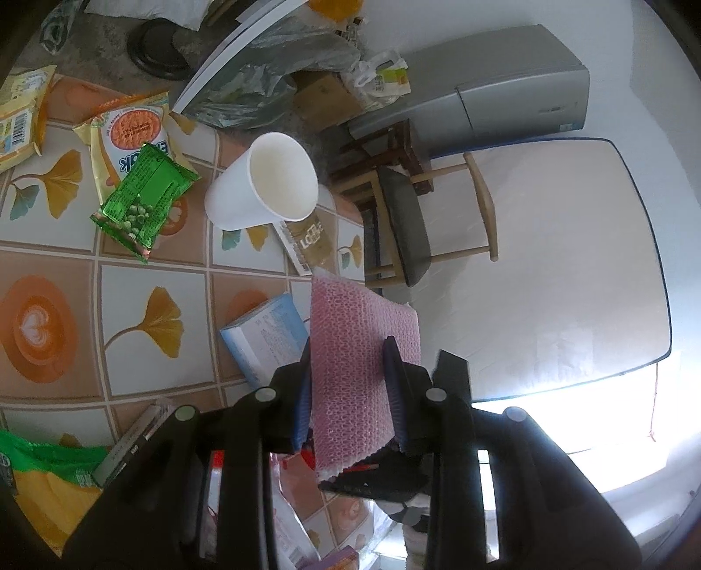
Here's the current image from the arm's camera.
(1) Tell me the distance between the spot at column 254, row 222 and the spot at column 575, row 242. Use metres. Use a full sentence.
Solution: From the spot at column 254, row 222 to the spot at column 575, row 242 it is 1.564 m.
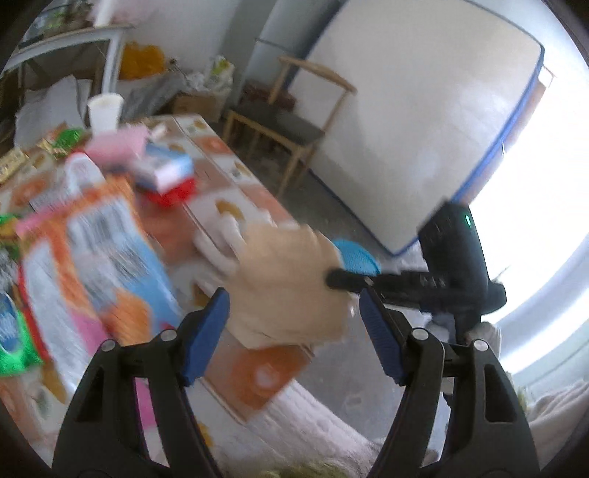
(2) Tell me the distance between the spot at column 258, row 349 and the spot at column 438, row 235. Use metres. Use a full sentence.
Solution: From the spot at column 258, row 349 to the spot at column 438, row 235 it is 0.212 m.
